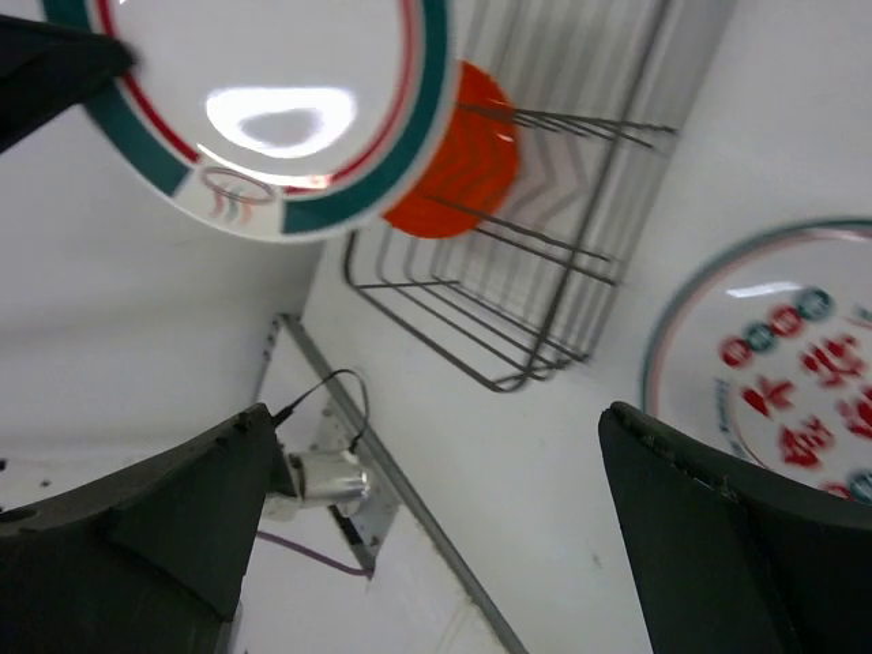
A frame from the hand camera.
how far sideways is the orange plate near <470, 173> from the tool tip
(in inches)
right: 1.4 inches
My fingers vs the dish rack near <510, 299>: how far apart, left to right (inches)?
right: 2.7 inches
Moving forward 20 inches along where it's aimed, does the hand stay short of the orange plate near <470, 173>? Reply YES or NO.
NO
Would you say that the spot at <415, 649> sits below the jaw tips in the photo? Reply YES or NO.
YES
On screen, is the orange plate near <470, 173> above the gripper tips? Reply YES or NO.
YES
